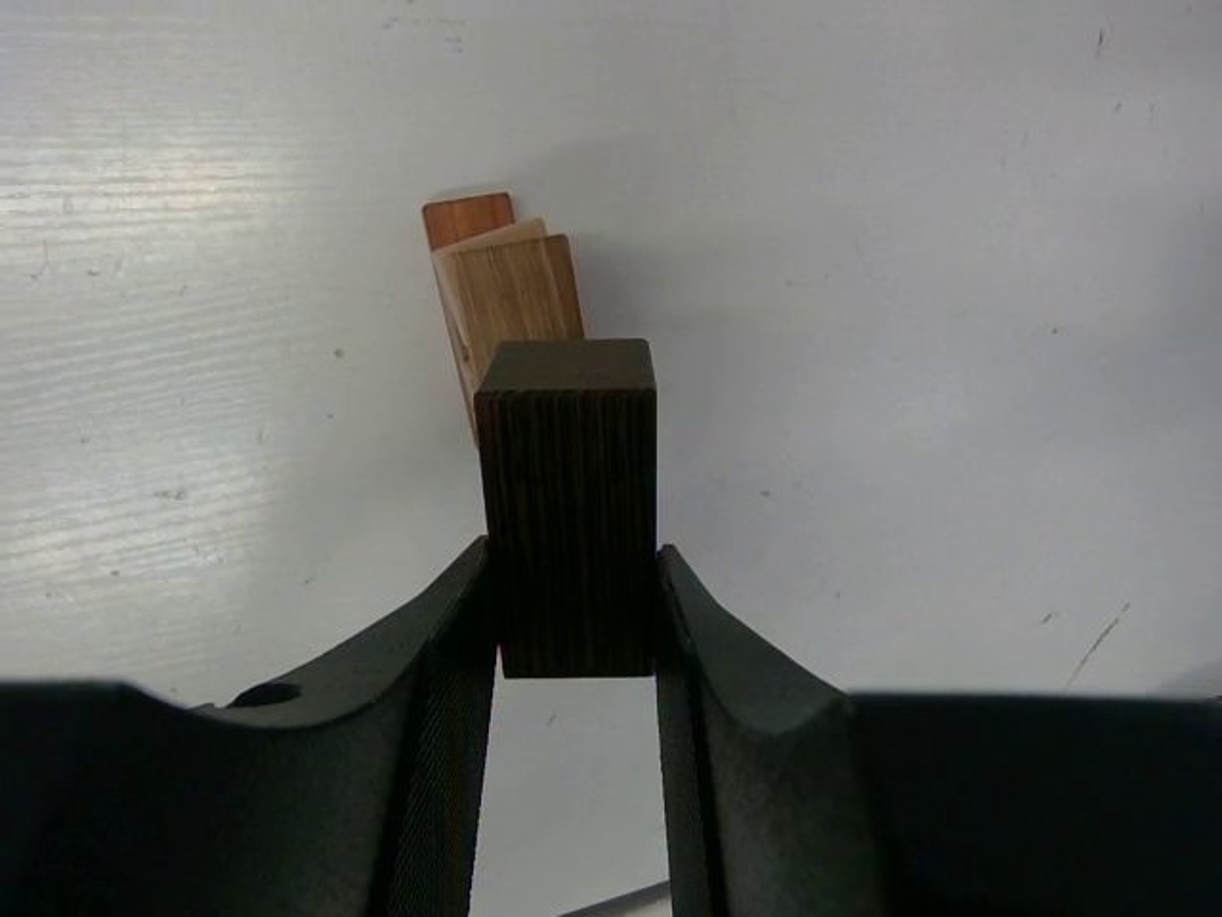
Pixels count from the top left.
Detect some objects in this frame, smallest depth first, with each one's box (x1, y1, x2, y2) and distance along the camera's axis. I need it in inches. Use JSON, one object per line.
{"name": "brown wooden block", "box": [439, 235, 584, 388], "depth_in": 7.5}
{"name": "brown wooden block", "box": [422, 193, 516, 250], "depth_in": 9.9}

